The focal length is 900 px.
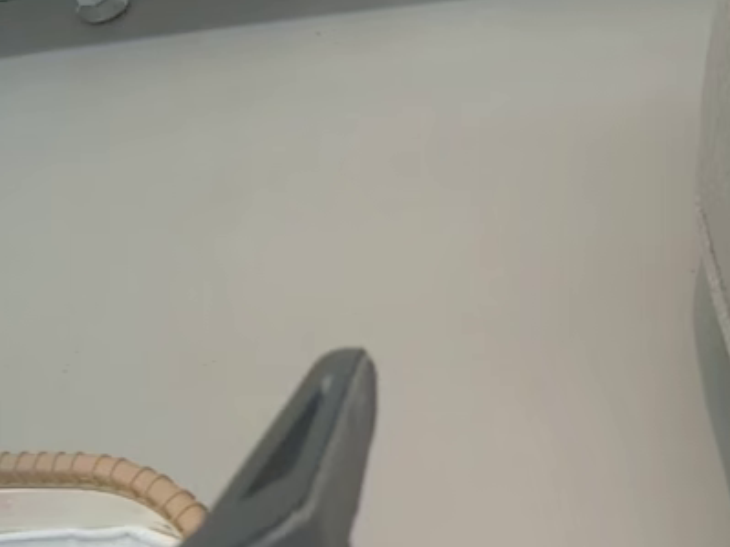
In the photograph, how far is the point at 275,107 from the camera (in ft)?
1.993

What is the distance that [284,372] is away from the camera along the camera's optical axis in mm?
490

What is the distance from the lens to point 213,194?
0.575 metres

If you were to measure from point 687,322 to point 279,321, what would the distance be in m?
0.222

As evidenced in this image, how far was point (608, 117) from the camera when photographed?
53.7 centimetres

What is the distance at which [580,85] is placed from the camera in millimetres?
558

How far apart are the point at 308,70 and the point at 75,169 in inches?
6.39

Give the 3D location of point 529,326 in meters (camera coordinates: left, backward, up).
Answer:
(-0.088, -0.469, -0.028)

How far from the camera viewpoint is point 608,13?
23.18 inches

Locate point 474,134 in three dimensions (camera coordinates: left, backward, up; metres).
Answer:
(-0.069, -0.555, 0.086)

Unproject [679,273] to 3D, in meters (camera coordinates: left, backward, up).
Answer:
(-0.170, -0.465, 0.000)

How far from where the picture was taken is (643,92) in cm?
54.3

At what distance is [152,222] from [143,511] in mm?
289

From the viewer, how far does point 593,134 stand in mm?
533

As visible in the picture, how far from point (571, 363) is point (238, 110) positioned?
0.954 feet

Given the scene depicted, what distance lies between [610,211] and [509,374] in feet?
0.385

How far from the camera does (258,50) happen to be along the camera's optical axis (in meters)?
0.644
